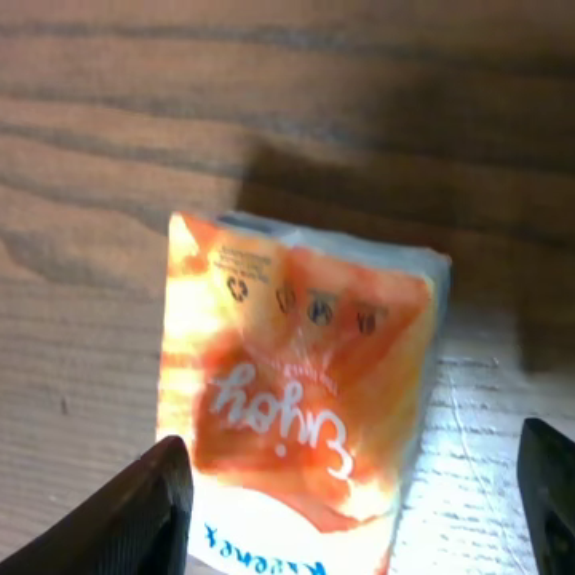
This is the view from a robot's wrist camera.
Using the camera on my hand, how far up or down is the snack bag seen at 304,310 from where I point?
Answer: The up/down move of the end effector in its own frame that lines it up with the snack bag seen at 304,310 is 2.9cm up.
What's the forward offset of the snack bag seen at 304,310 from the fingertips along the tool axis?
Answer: The snack bag seen at 304,310 lies ahead of the gripper tips, along the gripper axis, by 1.0cm.
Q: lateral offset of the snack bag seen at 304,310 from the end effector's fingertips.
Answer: With respect to the gripper tips, the lateral displacement of the snack bag seen at 304,310 is 0.6cm left.
